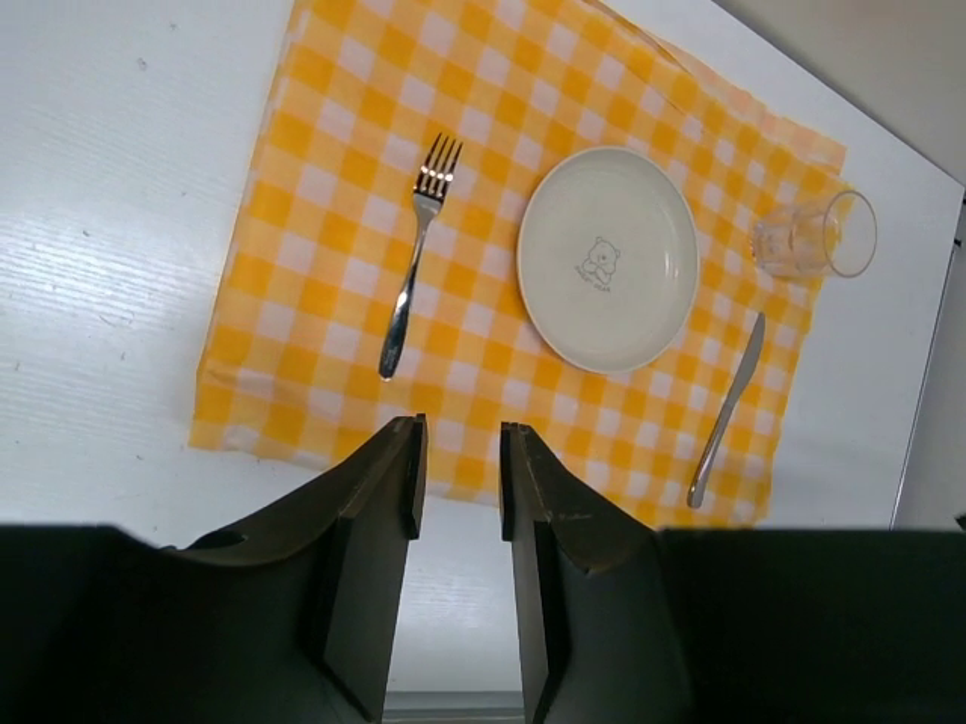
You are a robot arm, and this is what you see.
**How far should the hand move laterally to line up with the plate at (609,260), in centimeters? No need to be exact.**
Right: 12cm.

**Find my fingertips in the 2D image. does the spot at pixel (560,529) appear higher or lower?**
Lower.

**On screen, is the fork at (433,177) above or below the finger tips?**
Above.

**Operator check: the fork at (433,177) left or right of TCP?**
Left.

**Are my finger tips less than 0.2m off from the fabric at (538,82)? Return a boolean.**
False

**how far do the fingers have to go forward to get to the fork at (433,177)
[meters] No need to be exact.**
Approx. 0.33m.

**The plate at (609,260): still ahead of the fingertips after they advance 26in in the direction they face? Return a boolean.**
False

